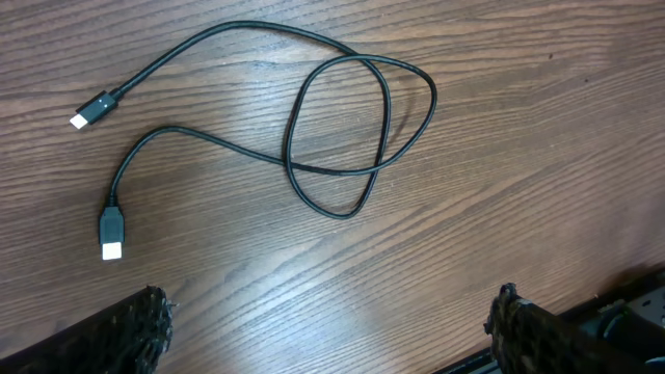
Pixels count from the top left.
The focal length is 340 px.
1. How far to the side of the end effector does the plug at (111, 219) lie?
Left 15.9 centimetres.
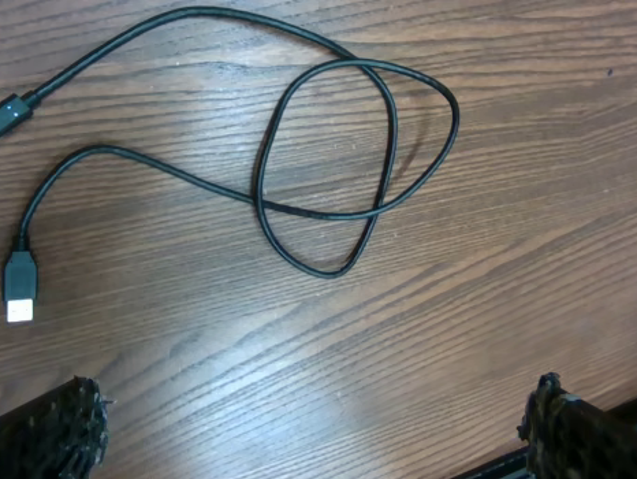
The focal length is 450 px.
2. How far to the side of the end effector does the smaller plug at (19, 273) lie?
Left 16.1 centimetres.
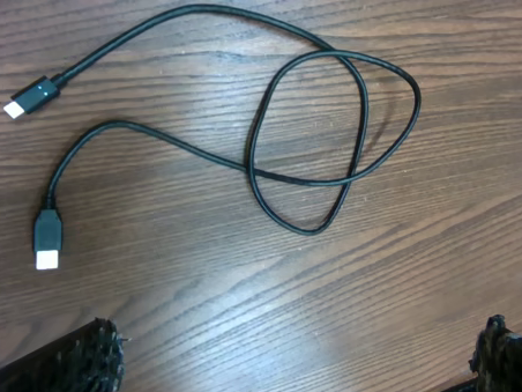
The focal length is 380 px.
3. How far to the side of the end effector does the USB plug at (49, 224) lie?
Left 16.1 centimetres.
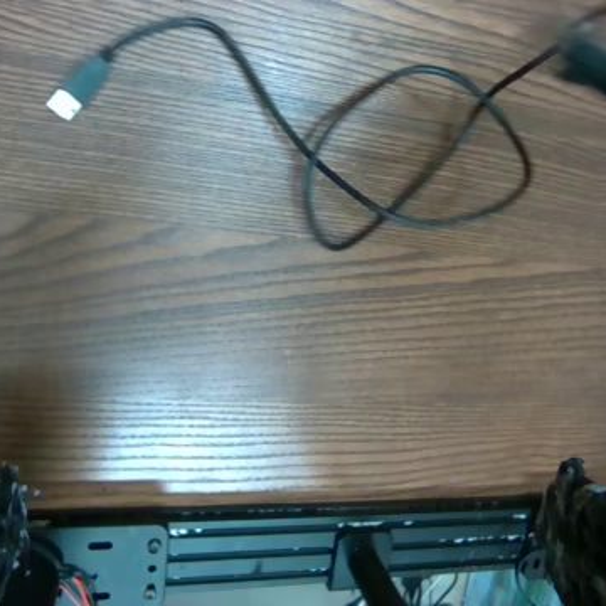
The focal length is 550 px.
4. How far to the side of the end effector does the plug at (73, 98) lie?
Left 12.8 centimetres.
